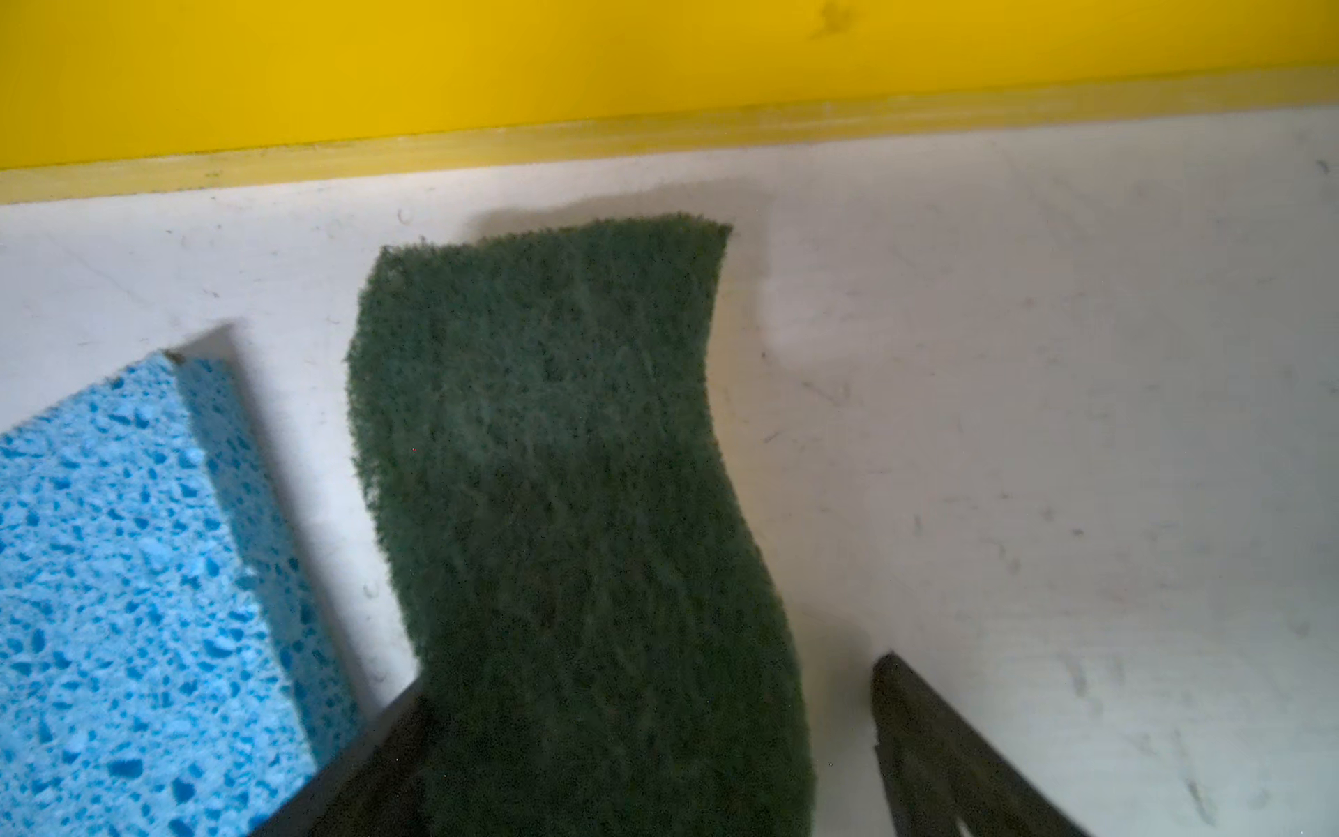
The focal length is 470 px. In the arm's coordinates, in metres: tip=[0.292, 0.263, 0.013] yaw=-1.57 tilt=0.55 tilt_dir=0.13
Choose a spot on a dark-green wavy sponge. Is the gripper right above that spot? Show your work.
Dark-green wavy sponge: at (564, 471)
Going straight down, the gripper lands at: (671, 670)
Error right in the image ≈ -0.017 m
Error up in the image ≈ 0.040 m
Image right, in the arm's axes = (cos(yaw), sin(yaw)) = (cos(-1.57), sin(-1.57)) = (0.001, -1.000)
Image up, in the arm's axes = (-sin(yaw), cos(yaw)) = (1.000, 0.001)
Move = error right · image right + error up · image up = -0.017 · (0.001, -1.000) + 0.040 · (1.000, 0.001) = (0.040, 0.017) m
Goal = tip + move = (0.292, 0.263) + (0.040, 0.017) = (0.332, 0.280) m
Distance to move = √(0.040² + 0.017²) = 0.043 m
Lined up (within 0.02 m)? 0.043 ≥ 0.02, so no
